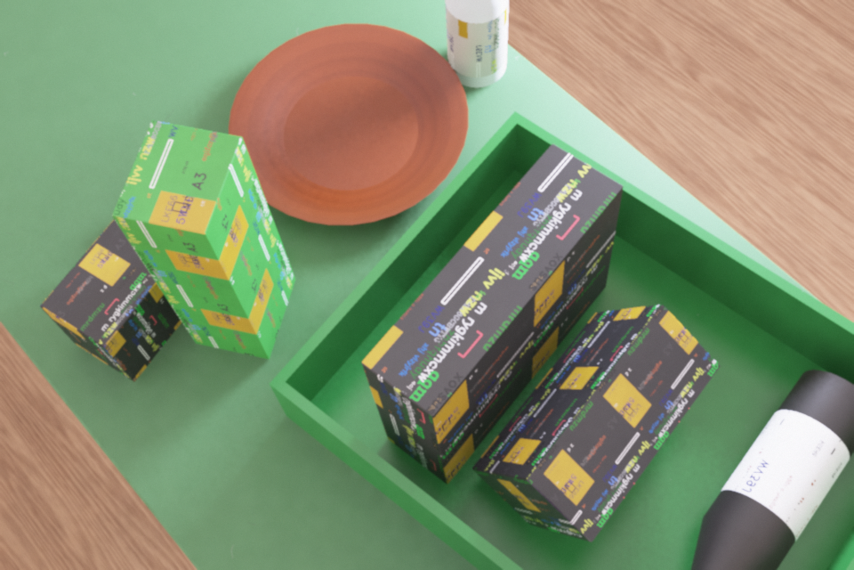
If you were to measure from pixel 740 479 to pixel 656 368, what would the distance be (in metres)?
0.103

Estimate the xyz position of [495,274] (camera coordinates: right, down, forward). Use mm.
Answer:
(46, -7, 697)

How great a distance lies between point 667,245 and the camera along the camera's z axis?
2.745 ft

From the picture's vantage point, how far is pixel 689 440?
80.2 cm

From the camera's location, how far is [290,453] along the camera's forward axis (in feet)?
2.677

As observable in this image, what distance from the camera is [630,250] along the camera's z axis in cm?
87.4

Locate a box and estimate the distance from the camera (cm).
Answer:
(207, 237), 66.0 cm

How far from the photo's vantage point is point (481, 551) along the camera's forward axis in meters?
0.703

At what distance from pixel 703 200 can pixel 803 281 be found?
20.3 centimetres

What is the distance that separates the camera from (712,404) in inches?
32.02

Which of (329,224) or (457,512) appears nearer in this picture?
(457,512)

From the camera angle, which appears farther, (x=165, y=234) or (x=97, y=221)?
(x=97, y=221)

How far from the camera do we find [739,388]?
81.8cm

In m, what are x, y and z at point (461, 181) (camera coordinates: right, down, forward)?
(0.027, -0.083, 0.828)

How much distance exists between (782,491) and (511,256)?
0.251m

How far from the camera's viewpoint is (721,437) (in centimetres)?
80.2

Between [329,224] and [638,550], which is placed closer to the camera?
[638,550]

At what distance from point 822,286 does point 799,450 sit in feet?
3.134
